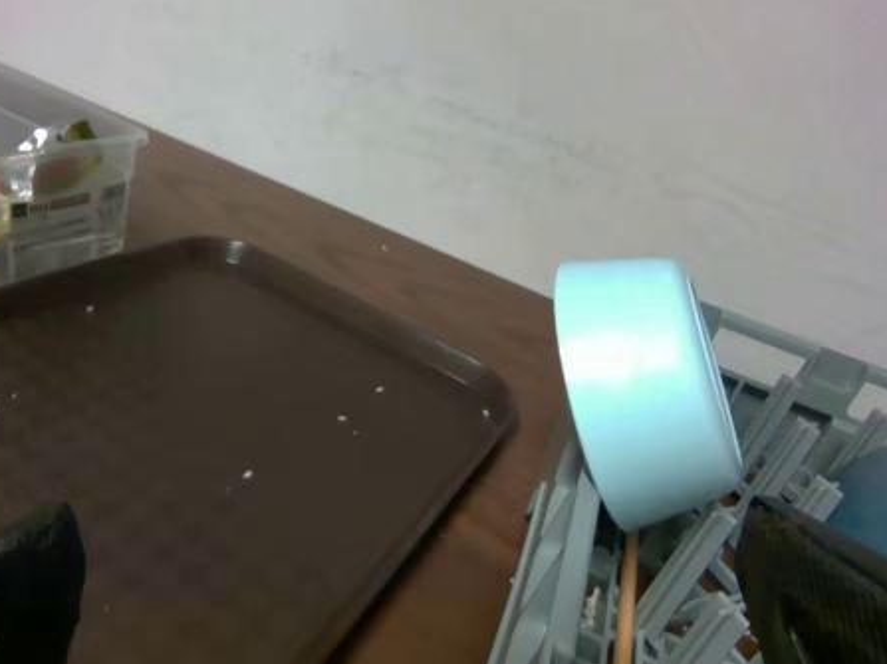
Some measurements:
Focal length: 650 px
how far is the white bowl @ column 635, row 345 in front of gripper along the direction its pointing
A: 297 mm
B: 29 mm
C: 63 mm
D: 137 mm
D
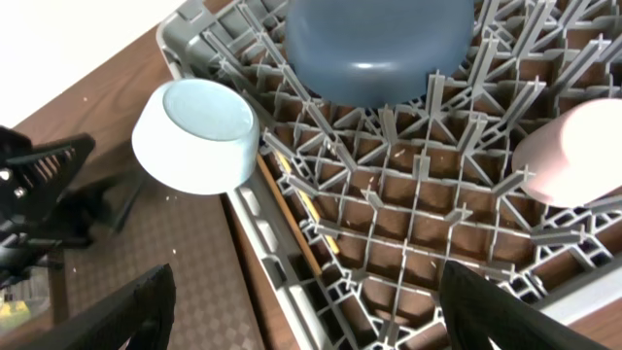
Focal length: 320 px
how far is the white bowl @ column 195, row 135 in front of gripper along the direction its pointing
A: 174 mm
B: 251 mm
A
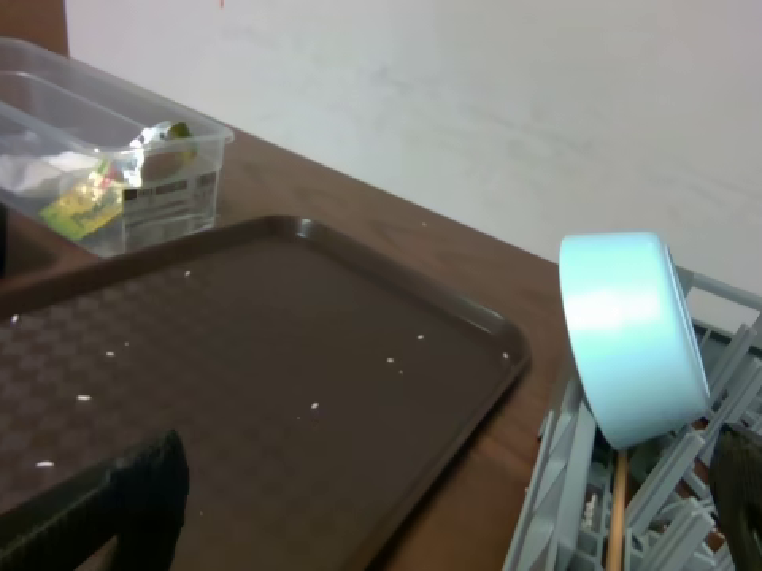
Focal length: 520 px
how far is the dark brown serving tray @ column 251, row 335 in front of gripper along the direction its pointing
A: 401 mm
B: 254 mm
B
